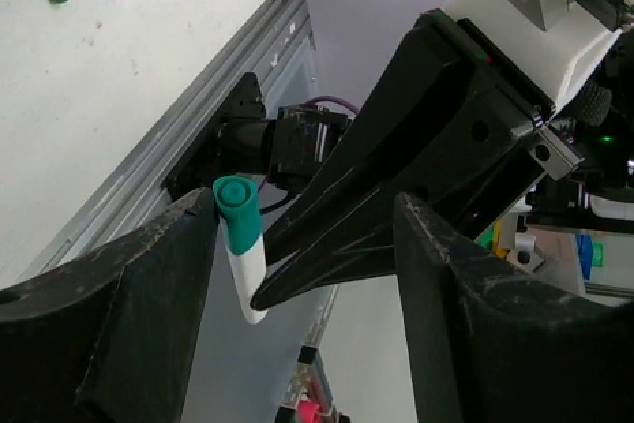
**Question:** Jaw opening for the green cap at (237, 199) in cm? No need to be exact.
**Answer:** 1 cm.

